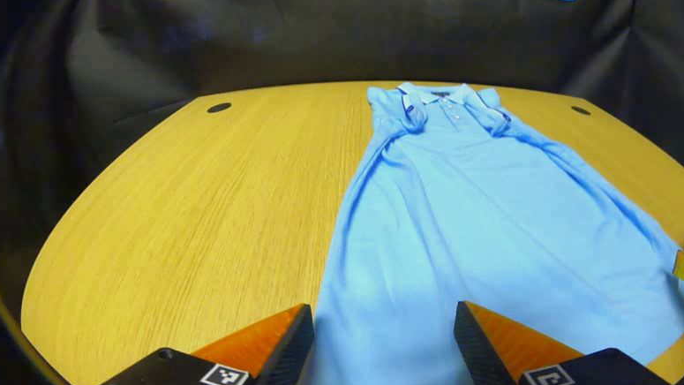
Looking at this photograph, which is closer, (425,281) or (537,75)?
(425,281)

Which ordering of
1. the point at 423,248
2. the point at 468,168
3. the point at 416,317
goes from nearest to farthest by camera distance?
1. the point at 416,317
2. the point at 423,248
3. the point at 468,168

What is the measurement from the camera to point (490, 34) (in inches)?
19.68

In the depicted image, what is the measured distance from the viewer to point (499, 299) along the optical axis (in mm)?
156

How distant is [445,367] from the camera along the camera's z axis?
0.124 meters

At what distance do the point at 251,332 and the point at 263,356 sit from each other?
0.022 m

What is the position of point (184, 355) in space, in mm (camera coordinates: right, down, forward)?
(-62, 66, 75)

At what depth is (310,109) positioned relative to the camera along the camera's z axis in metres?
0.476

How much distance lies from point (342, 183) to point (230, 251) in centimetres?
13.2

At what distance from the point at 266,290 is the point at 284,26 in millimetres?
611

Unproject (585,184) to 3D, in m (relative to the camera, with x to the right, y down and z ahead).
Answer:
(0.269, -0.010, 0.228)

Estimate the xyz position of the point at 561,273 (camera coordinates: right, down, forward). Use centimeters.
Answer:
(16.5, 7.2, 15.9)

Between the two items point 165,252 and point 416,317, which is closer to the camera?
point 416,317

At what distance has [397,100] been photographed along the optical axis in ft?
1.519

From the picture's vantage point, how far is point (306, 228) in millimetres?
235

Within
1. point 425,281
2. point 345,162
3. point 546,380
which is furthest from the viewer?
point 345,162

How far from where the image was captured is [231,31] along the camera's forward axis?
52.9cm

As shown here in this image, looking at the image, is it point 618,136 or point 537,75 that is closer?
point 618,136

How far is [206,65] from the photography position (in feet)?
1.943

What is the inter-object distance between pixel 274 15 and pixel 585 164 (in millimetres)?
669

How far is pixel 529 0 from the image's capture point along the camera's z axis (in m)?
0.408

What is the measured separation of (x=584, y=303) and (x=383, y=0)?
669mm

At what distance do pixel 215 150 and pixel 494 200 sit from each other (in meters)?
0.360
